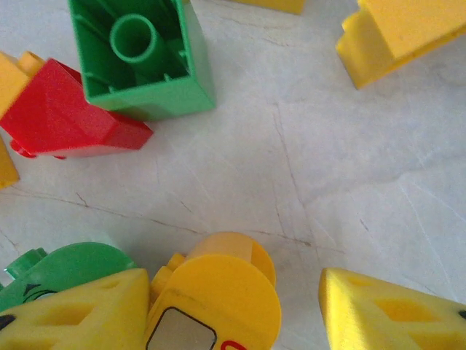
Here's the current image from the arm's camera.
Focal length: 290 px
Question: Excluding the object nearer the left edge of the view, which one remains, the red brick located at (62, 117) or the rounded yellow brick located at (218, 299)?
Answer: The rounded yellow brick

Question: If the rounded yellow brick located at (218, 299) were stacked directly on top of the red brick located at (62, 117), which way would the rounded yellow brick located at (218, 299) have to shift sideways in the image: right or left?
Answer: Left

